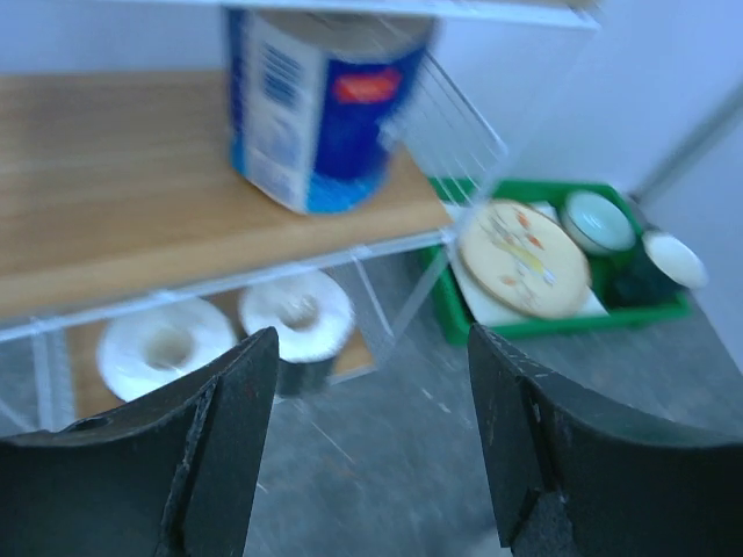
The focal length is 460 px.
Query: In the camera view, is neither 'the gripper is right of the roll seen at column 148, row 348' nor 'the roll is left of the gripper' false?
A. no
B. yes
Result: B.
Query: As the wrist camera sees it, which direction, right or left, takes the gripper away from contact with the roll?
A. right
B. left
Result: A.
